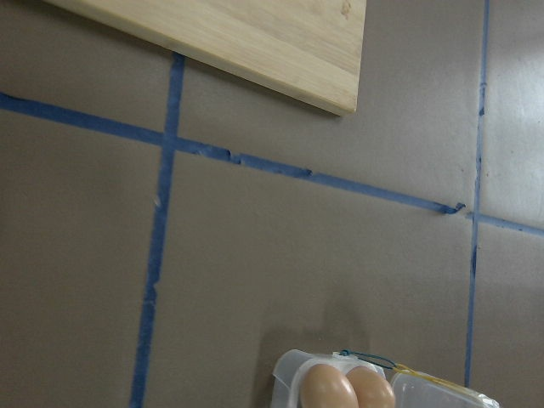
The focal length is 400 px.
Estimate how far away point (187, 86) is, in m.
0.300
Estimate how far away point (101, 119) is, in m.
0.267
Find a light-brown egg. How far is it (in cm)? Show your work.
Pixel: (325, 388)
Endpoints: (300, 385), (351, 385)
Size in the image = 351 - 300 = 51 px
Real size ~ 4.0 cm
Distance = focal length * real size / size in the image = 400 * 4.0 / 51 = 31.4 cm
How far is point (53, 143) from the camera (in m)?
0.252
